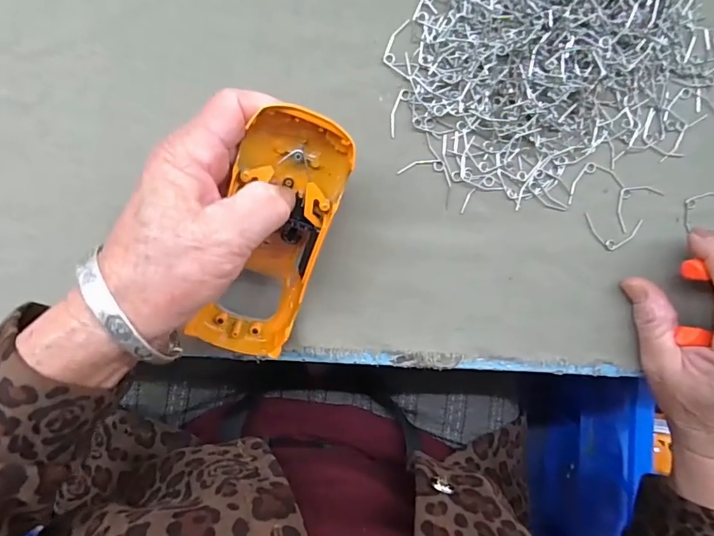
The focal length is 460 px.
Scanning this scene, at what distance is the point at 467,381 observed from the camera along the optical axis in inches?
15.37

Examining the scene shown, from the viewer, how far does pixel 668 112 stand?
0.281 metres

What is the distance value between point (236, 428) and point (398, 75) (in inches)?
10.16

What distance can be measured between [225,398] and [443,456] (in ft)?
0.611

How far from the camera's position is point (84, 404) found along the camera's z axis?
21.0 centimetres

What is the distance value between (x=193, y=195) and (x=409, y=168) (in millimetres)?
134

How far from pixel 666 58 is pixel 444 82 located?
0.453 ft

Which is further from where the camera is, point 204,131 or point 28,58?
point 28,58

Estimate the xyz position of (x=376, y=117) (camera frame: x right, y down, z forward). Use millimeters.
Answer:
(12, -90, 276)

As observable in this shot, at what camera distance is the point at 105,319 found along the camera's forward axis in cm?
18.8

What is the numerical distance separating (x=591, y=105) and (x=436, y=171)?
0.336 ft

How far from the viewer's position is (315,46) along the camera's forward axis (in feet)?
0.904

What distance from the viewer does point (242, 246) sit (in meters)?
0.196

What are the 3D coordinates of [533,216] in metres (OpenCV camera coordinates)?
(0.110, -0.032, 0.283)

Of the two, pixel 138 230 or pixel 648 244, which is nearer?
pixel 138 230

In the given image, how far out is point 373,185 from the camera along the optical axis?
27.9 centimetres

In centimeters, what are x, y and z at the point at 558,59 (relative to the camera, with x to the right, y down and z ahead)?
(11.9, -12.2, 26.6)

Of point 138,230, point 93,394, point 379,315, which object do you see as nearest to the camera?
point 138,230

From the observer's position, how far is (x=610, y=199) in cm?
28.5

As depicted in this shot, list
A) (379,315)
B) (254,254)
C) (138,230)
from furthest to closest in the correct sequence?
(379,315), (254,254), (138,230)

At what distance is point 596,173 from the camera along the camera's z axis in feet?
0.931

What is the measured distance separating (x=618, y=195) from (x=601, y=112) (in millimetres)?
52

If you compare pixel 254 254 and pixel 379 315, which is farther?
pixel 379 315
